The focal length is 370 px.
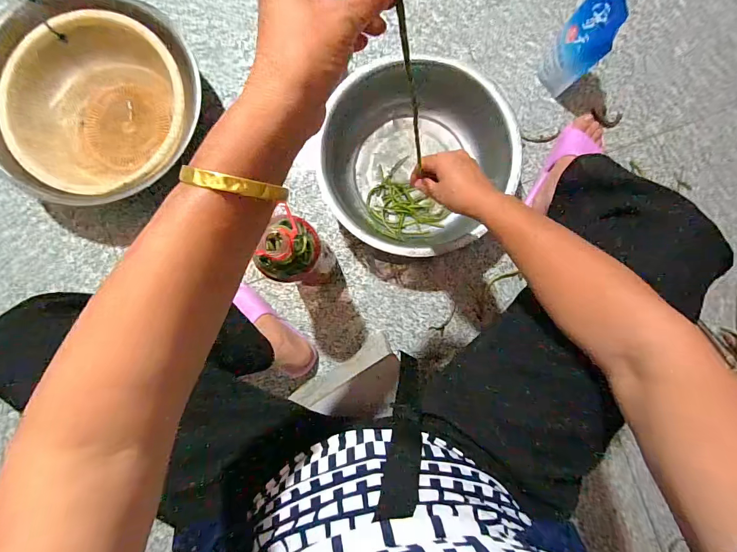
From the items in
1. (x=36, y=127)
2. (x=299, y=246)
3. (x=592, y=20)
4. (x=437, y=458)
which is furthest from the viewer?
(x=36, y=127)

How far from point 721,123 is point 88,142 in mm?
1261

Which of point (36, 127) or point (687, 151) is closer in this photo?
point (36, 127)

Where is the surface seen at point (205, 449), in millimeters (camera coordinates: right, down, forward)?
(-187, 198, 426)

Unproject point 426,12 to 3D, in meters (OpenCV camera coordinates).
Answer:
(0.117, -0.533, 0.753)

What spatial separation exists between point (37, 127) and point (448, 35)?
2.612 feet

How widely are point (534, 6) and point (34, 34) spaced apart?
92.7 cm

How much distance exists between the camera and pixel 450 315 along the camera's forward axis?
0.73 m

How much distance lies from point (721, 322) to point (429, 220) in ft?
2.01

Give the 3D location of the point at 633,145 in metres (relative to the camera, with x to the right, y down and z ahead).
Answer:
(0.526, -0.260, 0.740)

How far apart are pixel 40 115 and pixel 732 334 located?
4.513 feet

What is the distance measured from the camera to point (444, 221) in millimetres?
713

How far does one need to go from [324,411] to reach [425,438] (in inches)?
6.27

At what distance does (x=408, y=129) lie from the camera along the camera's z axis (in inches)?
29.08

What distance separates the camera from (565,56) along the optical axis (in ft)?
2.22

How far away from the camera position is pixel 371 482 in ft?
1.03

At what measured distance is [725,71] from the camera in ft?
2.46

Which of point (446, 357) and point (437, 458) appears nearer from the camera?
point (437, 458)

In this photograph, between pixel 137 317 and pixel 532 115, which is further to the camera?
pixel 532 115

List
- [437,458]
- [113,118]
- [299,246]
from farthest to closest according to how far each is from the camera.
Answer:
[113,118] → [299,246] → [437,458]

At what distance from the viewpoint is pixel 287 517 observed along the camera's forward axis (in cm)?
32.4

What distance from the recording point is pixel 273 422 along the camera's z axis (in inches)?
18.33

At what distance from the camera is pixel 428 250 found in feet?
2.06
